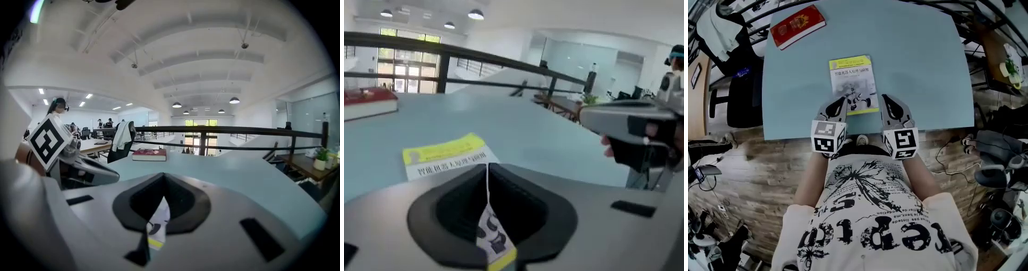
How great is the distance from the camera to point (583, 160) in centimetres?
46.5

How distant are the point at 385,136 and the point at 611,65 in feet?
18.123

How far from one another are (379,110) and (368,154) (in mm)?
197

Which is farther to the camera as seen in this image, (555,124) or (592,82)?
(592,82)

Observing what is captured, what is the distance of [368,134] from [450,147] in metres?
0.219

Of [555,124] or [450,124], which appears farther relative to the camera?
[555,124]

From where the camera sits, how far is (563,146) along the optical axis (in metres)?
0.516

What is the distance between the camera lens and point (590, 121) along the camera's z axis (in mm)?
157

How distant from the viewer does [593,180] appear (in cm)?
38.1

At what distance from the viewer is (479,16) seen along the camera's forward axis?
3.105 meters

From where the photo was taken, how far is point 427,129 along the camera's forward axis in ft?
1.167

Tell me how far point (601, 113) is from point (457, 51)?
886 mm

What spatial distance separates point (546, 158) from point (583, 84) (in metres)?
2.660

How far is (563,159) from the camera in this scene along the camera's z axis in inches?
17.30

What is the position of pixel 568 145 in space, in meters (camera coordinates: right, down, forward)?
(0.204, 0.042, 0.532)

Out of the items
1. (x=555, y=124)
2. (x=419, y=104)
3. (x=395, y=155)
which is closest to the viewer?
(x=395, y=155)

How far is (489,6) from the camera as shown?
406.0 centimetres

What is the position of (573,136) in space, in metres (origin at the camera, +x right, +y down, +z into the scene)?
(0.268, 0.011, 0.627)

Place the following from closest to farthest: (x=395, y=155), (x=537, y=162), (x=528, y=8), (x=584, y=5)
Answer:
1. (x=395, y=155)
2. (x=537, y=162)
3. (x=584, y=5)
4. (x=528, y=8)

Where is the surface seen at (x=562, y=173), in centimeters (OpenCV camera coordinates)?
(12.9, 10.2, 37.7)

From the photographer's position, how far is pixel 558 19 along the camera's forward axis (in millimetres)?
2811

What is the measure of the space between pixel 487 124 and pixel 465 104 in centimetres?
20.2

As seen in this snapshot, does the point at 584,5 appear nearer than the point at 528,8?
Yes
